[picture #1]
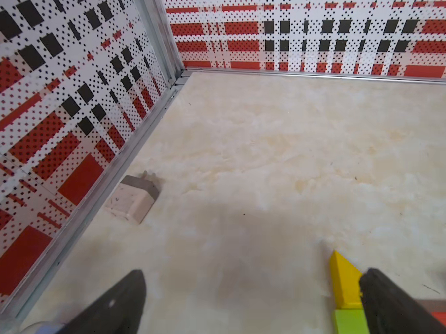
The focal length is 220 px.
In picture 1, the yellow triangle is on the right.
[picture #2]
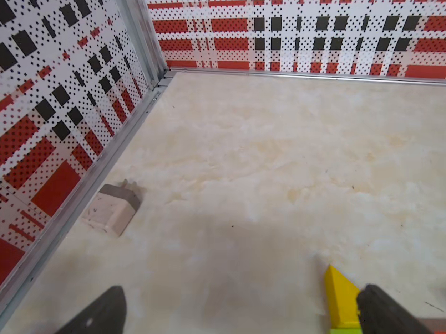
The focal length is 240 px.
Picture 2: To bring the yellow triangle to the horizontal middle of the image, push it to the left.
